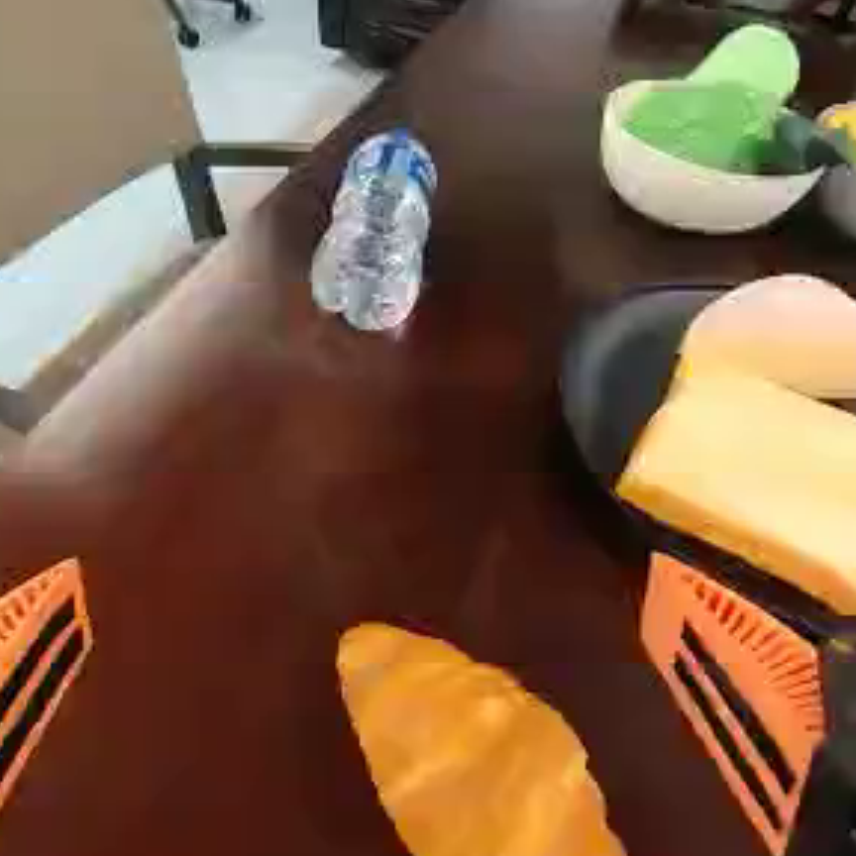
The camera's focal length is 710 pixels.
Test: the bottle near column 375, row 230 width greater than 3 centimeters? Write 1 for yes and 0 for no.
1
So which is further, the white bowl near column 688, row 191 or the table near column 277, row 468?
the white bowl
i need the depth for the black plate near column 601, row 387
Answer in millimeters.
399 millimeters
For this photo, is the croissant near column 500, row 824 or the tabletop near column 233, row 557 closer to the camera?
the croissant
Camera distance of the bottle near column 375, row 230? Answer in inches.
16.8 inches
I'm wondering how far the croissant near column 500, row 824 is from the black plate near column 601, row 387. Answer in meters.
0.250 meters
